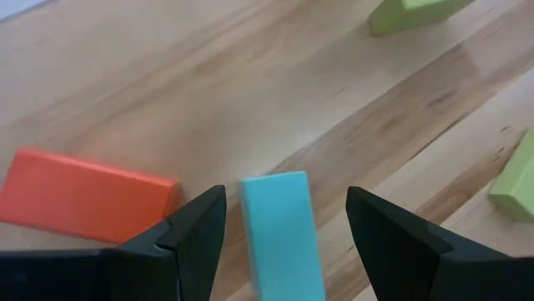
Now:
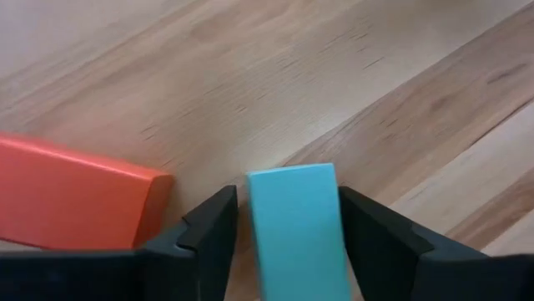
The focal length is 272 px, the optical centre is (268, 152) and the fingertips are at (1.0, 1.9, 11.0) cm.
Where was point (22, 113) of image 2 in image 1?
[60, 135]
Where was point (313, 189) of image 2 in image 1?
[291, 193]
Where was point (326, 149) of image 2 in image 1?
[303, 160]
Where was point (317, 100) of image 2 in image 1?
[296, 121]
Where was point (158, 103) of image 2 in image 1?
[170, 125]
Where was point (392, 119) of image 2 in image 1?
[353, 137]
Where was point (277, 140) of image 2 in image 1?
[265, 153]
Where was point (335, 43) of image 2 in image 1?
[310, 76]
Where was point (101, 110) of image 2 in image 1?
[123, 132]
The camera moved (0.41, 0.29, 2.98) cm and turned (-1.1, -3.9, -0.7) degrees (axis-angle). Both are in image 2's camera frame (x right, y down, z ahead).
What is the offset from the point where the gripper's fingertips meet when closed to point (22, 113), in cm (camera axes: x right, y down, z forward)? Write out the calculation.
Same point in image 1: (60, 135)
Lens distortion: small
Without the rotation = (60, 135) rotated by (1.1, 3.9, 0.7) degrees = (88, 128)
Disparity in x = 88 - 22 = 66 px
Pixels from centre = 88 - 268 = -180 px
Depth = (focal length × move right - pixels from centre × move ahead) / disparity = (272 × 0.41 - (-180) × 2.98) / 66 = (111.52 - (-536.4)) / 66 = 647.92 / 66 = 9.8 cm
Right of the camera ≈ -9.1 cm
Down from the camera ≈ -1.4 cm
Offset = (right, down, depth) - fingertips = (-9.1, -1.4, 9.8) - (1.0, 1.9, 11.0) = (-10.1, -3.3, -1.2) cm
Between the fingers? no
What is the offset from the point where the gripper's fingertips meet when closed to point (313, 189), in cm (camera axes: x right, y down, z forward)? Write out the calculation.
Same point in image 1: (291, 193)
Lens distortion: small
Without the rotation = (291, 193) rotated by (1.1, 3.9, 0.7) degrees = (309, 188)
Disparity in x = 309 - 313 = -4 px, too small to triangulate
Depth ≈ 9.0 cm
Right of the camera = (x - centre x) × depth / focal length = (313 - 268) × 9.0 / 272 = 1.5 cm
Down from the camera = (y - centre y) × depth / focal length = (189 - 152) × 9.0 / 272 = 1.2 cm
Offset = (right, down, depth) - fingertips = (1.5, 1.2, 9.0) - (1.0, 1.9, 11.0) = (0.5, -0.7, -2.0) cm
Between the fingers? maybe
